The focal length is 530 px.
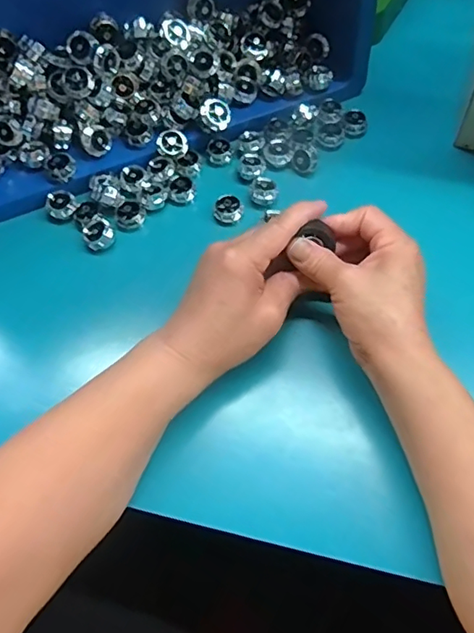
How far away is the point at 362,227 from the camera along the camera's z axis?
14.18 inches

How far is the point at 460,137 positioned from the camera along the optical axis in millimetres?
461

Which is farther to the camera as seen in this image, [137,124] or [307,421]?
[137,124]

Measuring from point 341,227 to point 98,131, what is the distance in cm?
23.1

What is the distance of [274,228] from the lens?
0.350m

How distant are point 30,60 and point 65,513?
0.355m

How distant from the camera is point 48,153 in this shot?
1.523 ft

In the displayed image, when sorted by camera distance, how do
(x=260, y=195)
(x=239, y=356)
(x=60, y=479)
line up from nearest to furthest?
(x=60, y=479), (x=239, y=356), (x=260, y=195)

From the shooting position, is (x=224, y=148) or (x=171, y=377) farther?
(x=224, y=148)

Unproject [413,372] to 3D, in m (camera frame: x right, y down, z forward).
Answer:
(0.104, 0.033, 0.303)

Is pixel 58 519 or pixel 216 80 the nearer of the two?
pixel 58 519

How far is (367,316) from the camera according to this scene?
12.70 inches

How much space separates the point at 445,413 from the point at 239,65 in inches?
14.37

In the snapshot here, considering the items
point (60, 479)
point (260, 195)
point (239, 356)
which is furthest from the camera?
point (260, 195)

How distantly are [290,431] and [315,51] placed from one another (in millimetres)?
362

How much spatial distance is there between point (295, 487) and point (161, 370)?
0.393 ft

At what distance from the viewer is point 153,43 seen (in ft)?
1.504

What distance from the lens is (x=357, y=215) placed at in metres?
0.363

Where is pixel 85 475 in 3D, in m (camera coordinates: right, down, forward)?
(-0.088, 0.093, 0.323)

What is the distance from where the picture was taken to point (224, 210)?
0.446m

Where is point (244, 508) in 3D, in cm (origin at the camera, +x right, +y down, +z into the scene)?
(0.6, 12.7, 35.6)

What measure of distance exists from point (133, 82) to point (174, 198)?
0.355 ft

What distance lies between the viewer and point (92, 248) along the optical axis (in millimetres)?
438
